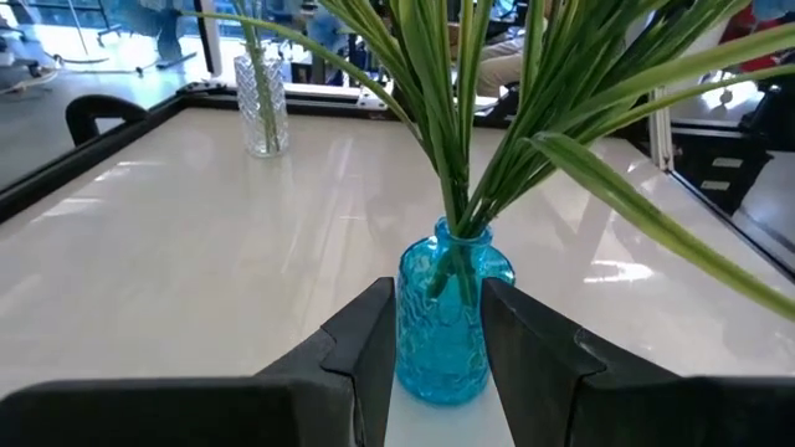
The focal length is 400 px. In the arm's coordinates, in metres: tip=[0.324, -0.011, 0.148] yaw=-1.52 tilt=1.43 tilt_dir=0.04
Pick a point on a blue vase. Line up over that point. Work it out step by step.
Blue vase: at (449, 262)
Going straight down, the gripper lands: below the picture
Offset right in the picture ≈ 0.018 m
Offset up in the picture ≈ 0.089 m
Picture right, in the arm's axes = (cos(yaw), sin(yaw)) = (cos(-1.52), sin(-1.52)) = (0.051, -0.999)
Picture up, in the arm's axes = (-sin(yaw), cos(yaw)) = (0.999, 0.051)
Move = offset right × picture right + offset up × picture up = 0.018 × (0.051, -0.999) + 0.089 × (0.999, 0.051) = (0.090, -0.013) m
New position = tip + move = (0.324, -0.011) + (0.090, -0.013) = (0.414, -0.024) m
Length of the move = √(0.090² + (-0.013)²) = 0.091 m
Lined up to begin with (within 0.02 m)? 0.091 ≥ 0.02, so no
